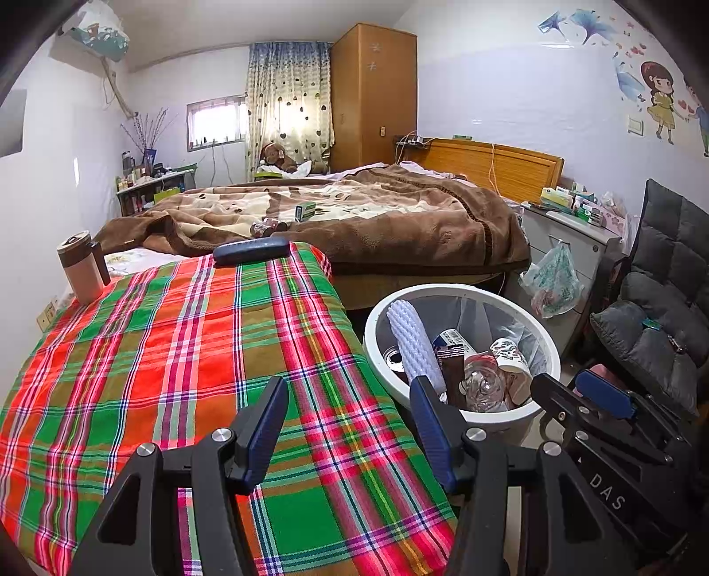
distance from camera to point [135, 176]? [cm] 163 cm
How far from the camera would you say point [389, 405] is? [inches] 8 in
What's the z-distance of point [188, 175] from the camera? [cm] 190 cm
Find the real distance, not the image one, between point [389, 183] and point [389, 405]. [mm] 1596 mm
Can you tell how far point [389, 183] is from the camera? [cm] 154 cm
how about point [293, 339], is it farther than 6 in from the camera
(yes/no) Yes
